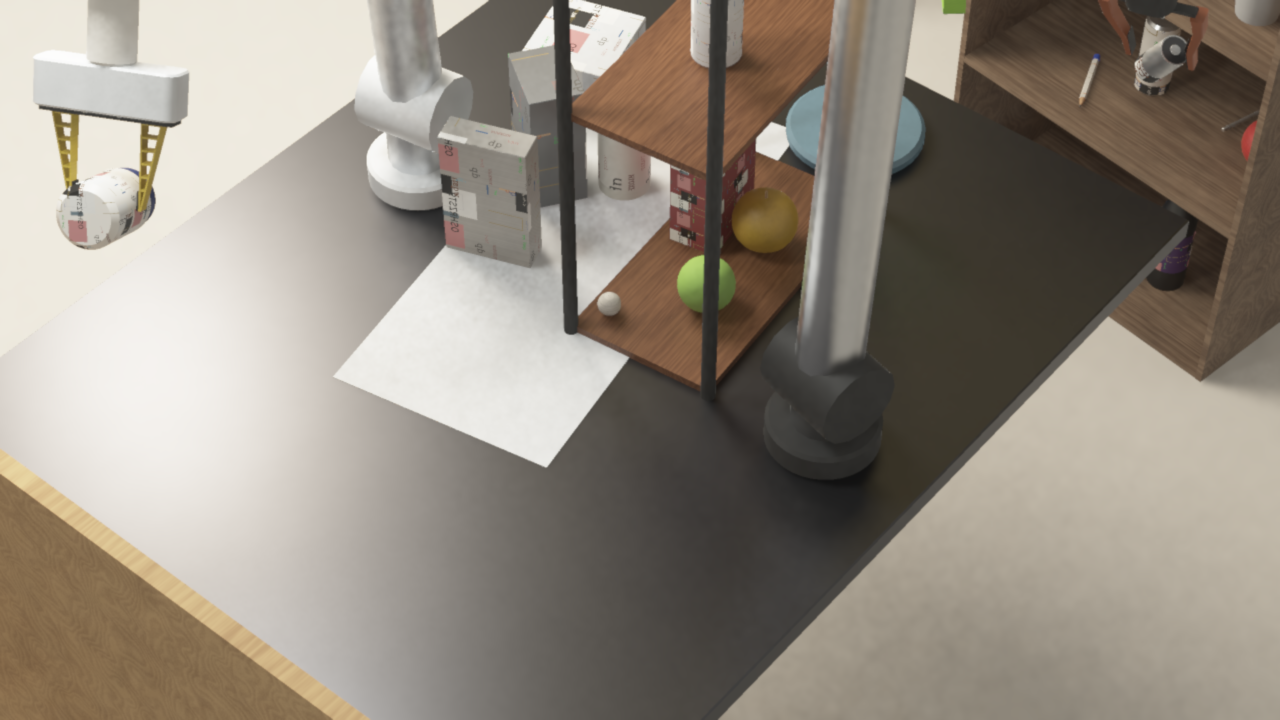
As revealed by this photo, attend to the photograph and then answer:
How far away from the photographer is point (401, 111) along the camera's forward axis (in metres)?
2.780

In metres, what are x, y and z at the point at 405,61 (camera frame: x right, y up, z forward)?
(-0.259, 0.330, 2.730)

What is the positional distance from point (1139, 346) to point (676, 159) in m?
1.559

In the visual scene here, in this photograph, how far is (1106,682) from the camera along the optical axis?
11.116 feet

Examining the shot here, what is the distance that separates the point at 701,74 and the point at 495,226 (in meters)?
0.354

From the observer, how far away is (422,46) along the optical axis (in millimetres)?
2723

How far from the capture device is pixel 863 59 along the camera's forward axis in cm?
222.0

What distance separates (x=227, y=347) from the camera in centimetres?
272.4

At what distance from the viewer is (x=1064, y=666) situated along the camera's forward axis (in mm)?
3407

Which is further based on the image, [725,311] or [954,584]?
[954,584]

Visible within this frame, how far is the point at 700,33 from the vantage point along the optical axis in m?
2.517

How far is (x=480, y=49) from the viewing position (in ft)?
10.068

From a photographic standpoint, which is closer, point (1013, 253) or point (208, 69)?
point (1013, 253)

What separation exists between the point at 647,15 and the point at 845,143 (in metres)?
0.871

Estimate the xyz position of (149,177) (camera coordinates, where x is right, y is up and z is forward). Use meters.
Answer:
(-0.461, 0.172, 2.323)

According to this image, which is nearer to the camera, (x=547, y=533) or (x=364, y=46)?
(x=547, y=533)

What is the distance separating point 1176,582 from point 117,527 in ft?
5.315

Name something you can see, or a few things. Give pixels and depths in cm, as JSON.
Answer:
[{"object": "ball", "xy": [609, 303], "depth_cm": 272.3}, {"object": "battery", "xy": [1161, 59], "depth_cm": 256.1}]
